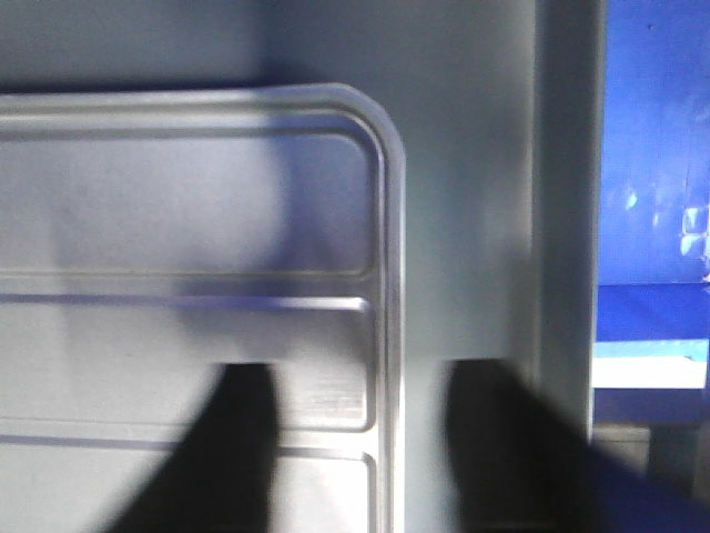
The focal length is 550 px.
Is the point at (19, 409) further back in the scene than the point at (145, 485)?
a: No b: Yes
b
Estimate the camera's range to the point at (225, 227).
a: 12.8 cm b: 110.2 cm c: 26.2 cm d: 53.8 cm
a
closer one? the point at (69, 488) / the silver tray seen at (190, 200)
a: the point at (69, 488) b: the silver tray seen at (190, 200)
b
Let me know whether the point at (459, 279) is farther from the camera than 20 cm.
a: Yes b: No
b
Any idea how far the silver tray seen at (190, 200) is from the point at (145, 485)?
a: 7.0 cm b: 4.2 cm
a
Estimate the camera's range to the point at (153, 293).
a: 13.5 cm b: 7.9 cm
a
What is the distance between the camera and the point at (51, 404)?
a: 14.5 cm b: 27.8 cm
a
